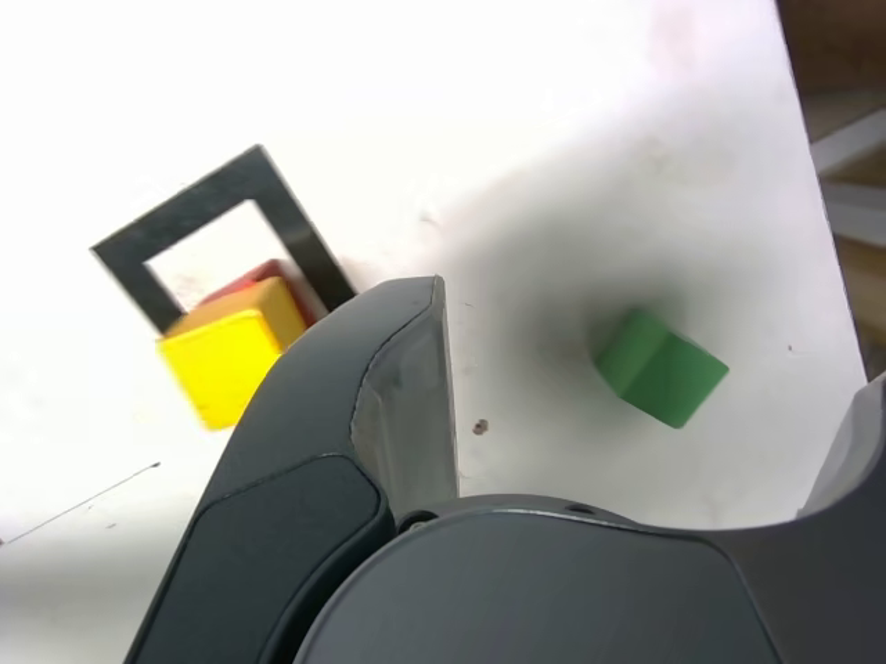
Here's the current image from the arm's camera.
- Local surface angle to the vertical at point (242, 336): 86 degrees
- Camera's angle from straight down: 22 degrees
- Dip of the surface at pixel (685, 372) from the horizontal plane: 3 degrees
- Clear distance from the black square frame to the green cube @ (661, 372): 5.2 inches
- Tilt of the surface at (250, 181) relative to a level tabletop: 0 degrees
